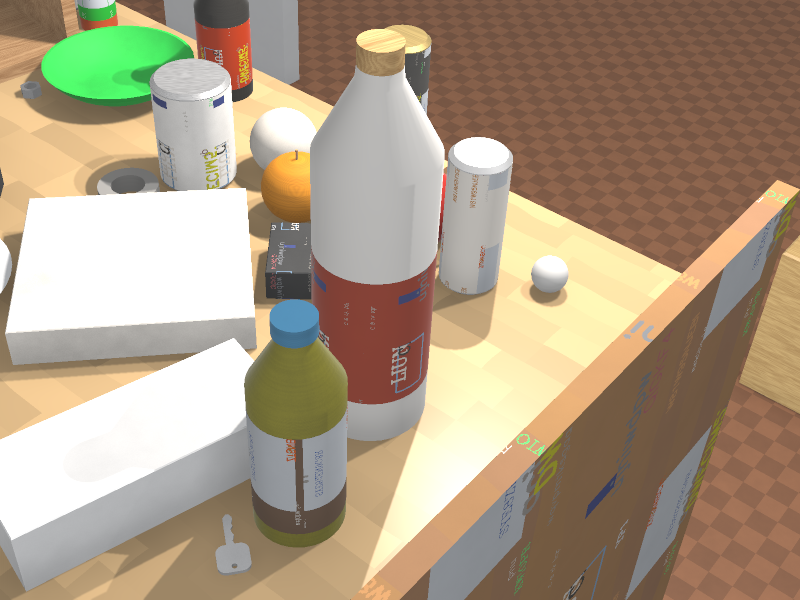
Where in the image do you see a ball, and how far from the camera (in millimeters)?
(549, 274), 963 millimeters

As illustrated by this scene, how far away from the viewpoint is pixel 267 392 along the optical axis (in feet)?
2.247

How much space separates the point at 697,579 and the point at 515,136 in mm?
1320

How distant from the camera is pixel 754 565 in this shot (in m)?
1.826

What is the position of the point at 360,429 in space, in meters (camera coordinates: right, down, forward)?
(-0.030, 0.097, 0.837)

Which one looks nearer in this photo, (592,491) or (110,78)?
(592,491)

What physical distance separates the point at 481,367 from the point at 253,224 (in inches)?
10.78

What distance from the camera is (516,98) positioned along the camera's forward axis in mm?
2925

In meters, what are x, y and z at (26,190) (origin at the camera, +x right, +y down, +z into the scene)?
(-0.358, -0.105, 1.069)

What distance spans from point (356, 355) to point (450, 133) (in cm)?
205.2

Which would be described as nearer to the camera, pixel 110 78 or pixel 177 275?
pixel 177 275

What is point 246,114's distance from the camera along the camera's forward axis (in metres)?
1.189

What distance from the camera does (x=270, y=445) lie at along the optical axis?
0.705 metres

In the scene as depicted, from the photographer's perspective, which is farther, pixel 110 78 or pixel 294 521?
pixel 110 78

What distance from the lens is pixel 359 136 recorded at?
2.256 ft

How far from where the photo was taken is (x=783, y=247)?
97.72 inches

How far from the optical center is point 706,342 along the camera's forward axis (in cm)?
88.8

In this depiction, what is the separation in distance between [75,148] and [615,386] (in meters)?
0.645
